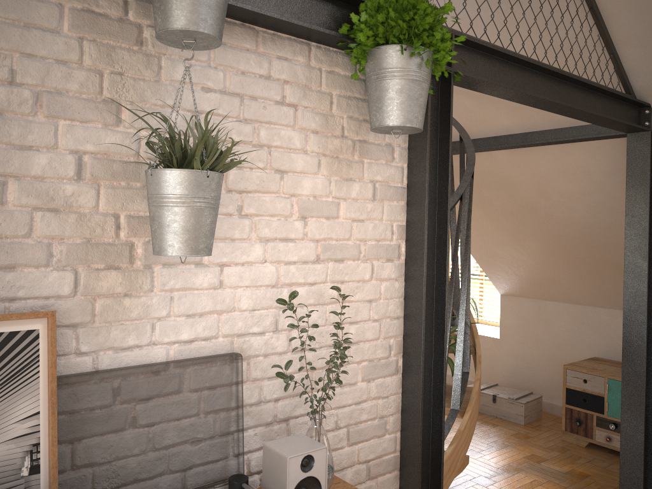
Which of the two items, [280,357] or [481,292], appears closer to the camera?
[280,357]

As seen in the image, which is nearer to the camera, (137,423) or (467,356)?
(137,423)

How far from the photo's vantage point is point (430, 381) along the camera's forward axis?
84.8 inches

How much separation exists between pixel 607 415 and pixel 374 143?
3694mm

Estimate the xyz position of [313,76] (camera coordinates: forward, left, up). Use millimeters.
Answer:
(1840, 41, 471)

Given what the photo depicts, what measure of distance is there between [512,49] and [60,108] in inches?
112

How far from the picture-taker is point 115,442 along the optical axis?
1427 millimetres

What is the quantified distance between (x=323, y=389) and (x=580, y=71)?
103 inches

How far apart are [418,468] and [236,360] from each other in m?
0.86

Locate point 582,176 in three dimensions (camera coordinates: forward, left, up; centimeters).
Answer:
(396, -181, 31)

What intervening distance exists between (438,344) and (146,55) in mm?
1435

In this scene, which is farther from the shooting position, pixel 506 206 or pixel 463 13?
pixel 506 206

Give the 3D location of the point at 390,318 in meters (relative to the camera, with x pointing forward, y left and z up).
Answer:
(2.07, -0.24, -0.36)

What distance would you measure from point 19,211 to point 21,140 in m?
0.17

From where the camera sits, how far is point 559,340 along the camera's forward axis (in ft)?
17.8

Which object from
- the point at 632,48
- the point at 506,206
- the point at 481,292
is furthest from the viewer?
the point at 481,292

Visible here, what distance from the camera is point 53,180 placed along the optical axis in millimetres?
1356

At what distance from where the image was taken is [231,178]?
166 cm

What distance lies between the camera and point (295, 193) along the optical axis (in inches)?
70.9

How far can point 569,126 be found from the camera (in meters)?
3.68

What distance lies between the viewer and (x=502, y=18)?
3318 mm

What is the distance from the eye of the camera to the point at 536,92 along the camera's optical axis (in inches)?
102

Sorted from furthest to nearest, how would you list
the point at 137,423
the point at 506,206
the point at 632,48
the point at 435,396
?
the point at 506,206 > the point at 632,48 > the point at 435,396 > the point at 137,423
